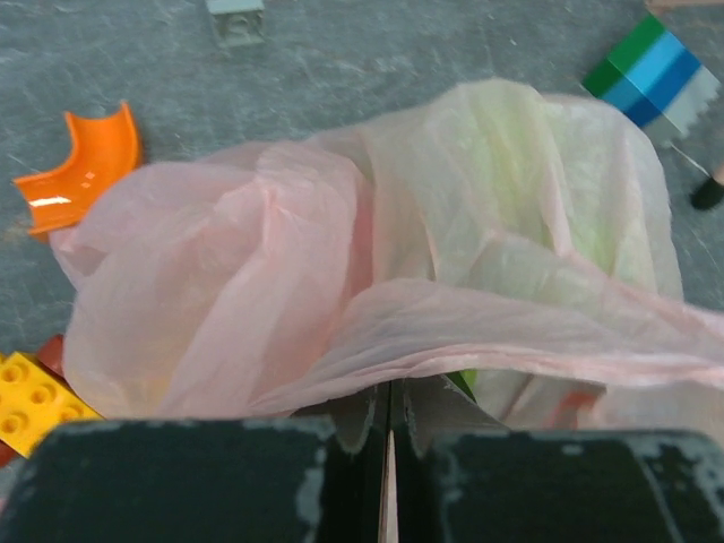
Does the surface at [608, 182] or the surface at [164, 264] sit farther from the camera?
Answer:
surface at [608, 182]
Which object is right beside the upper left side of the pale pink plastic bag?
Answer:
An orange curved piece is right next to the bag there.
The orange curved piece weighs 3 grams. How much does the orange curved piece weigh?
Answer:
The orange curved piece weighs 3 grams.
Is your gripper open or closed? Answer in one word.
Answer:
Closed
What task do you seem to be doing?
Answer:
Handling a plastic bag among toy blocks
